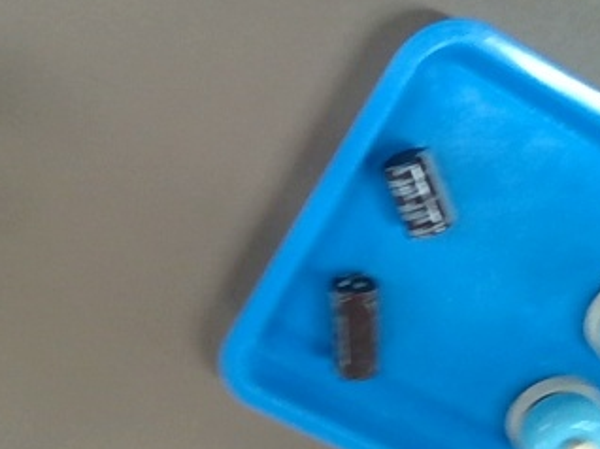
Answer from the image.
1. In this picture, how far from the camera is point (557, 4)?
~0.42 meters
2. is the tray at (282, 363) closer than 0.69 meters to the camera
Return a boolean.
True
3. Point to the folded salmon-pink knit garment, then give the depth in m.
Can't see any folded salmon-pink knit garment
